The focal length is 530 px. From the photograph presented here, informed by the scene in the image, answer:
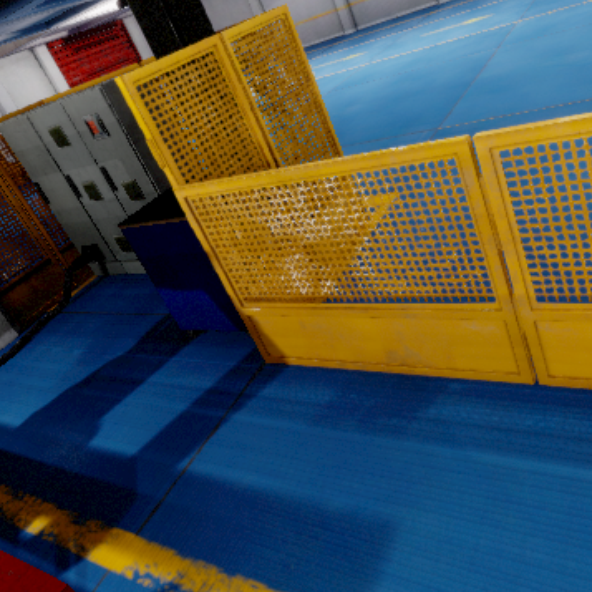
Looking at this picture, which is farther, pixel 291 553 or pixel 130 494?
pixel 130 494

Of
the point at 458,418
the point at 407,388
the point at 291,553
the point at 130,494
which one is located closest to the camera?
the point at 291,553

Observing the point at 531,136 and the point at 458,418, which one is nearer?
the point at 531,136

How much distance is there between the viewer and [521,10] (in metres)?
11.5

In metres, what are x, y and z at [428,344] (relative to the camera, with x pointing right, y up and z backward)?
(0.81, -0.27, -3.21)

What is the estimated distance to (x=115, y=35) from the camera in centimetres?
2110

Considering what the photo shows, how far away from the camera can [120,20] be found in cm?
2108

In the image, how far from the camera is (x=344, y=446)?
3.20m

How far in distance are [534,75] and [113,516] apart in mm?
7506

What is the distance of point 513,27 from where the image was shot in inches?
409

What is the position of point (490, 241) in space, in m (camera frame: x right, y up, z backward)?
(0.95, 0.28, -2.50)

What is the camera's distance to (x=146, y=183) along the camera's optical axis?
5576 mm

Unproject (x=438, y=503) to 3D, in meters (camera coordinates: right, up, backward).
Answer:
(0.70, -0.97, -2.67)

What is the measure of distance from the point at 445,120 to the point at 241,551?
6140mm

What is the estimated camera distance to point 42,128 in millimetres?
5880

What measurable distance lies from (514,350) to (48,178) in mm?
5705

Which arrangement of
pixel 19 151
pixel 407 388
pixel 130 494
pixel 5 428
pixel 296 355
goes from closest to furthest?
pixel 407 388, pixel 130 494, pixel 296 355, pixel 5 428, pixel 19 151

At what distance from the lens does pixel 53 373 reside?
5463 millimetres

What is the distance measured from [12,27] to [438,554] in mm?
15139

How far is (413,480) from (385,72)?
10623 millimetres

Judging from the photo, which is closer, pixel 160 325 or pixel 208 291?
pixel 208 291

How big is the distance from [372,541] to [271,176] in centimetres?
190

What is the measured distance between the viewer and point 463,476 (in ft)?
8.91
